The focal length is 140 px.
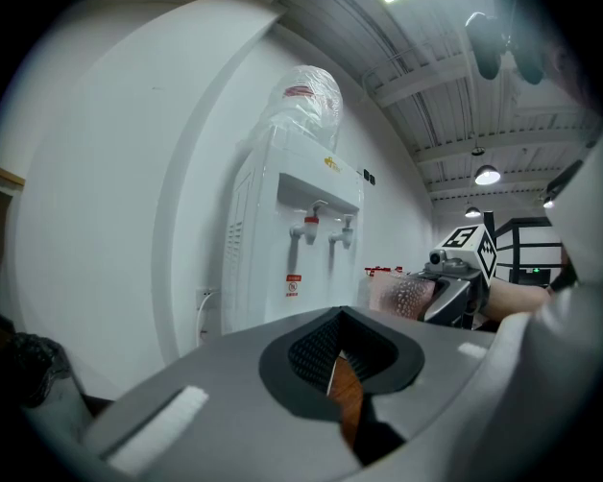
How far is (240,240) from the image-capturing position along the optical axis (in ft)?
0.870

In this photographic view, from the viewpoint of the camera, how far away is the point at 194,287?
489 millimetres

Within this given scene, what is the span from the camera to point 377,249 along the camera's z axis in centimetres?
136.4

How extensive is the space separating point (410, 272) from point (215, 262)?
2.913m

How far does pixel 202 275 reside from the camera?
510mm

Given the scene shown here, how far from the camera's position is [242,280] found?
23.1 cm

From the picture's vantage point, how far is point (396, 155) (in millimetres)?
1864

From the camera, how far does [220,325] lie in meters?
0.525

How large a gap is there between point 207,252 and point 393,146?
273.8cm

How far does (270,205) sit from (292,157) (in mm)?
101

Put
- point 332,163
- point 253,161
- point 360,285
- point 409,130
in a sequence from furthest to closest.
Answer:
point 409,130
point 360,285
point 332,163
point 253,161

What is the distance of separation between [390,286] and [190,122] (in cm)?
86.6

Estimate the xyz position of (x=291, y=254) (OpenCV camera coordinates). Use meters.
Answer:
(-0.020, 0.027, 0.279)

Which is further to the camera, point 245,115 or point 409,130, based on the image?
point 409,130

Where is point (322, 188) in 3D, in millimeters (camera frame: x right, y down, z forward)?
(42, -106, 279)

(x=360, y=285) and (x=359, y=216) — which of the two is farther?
(x=360, y=285)

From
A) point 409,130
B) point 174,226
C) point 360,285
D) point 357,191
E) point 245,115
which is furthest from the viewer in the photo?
point 409,130

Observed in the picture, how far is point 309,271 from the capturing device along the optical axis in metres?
0.307

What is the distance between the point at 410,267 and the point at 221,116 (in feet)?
10.145

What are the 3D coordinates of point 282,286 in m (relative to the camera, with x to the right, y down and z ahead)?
(-0.036, 0.087, 0.267)

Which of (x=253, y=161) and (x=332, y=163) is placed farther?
(x=332, y=163)

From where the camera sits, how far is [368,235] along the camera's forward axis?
4.067 ft

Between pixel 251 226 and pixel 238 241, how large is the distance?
7.9 centimetres
